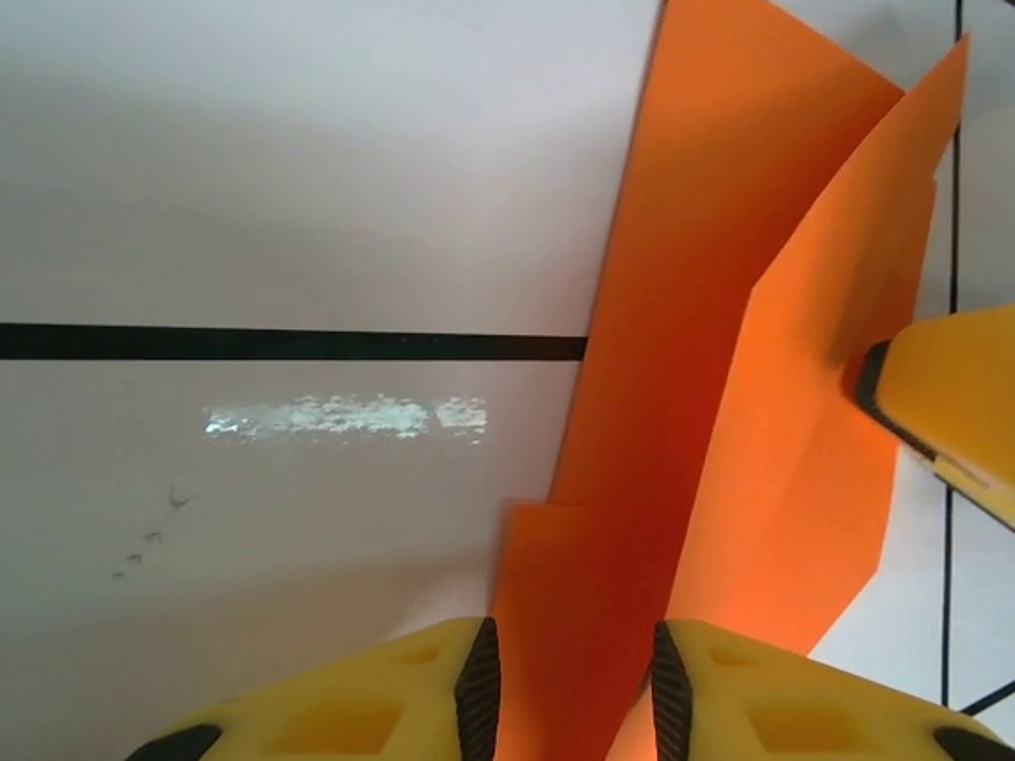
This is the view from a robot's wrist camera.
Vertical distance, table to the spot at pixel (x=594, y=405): 0.0 centimetres
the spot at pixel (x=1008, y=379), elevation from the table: 4.9 centimetres
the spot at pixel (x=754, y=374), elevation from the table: 1.8 centimetres
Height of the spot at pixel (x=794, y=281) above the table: 2.0 centimetres
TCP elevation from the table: 2.0 centimetres
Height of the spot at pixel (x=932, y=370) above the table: 3.6 centimetres
